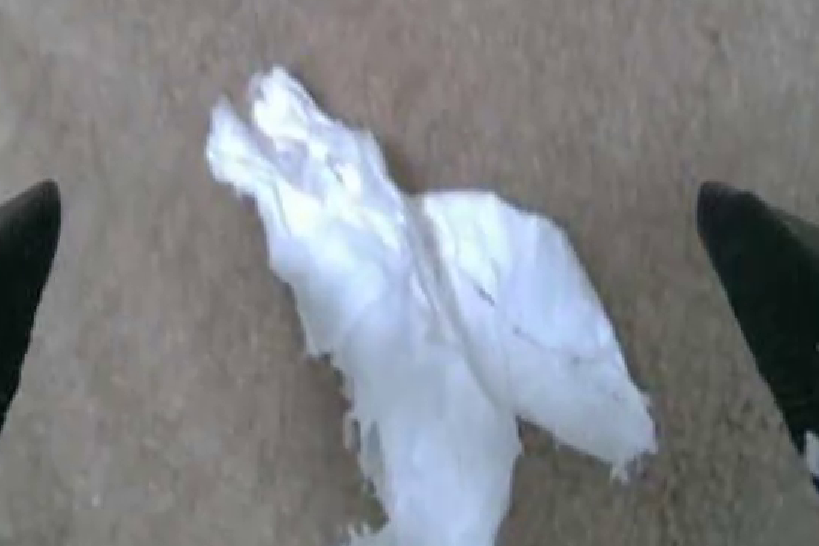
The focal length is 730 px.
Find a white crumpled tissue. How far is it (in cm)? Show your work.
Position in the image: (425, 334)
Edges: (309, 352), (583, 269)
Size in pixels = sqrt((583 - 309)**2 + (352 - 269)**2) = 286 px
Physical size ~ 6.4 cm
Distance from the camera = focal length * physical size / size in pixels = 730 * 6.4 / 286 = 16.3 cm
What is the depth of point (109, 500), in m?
0.180
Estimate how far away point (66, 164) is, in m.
0.192
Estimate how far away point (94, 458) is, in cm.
18.2
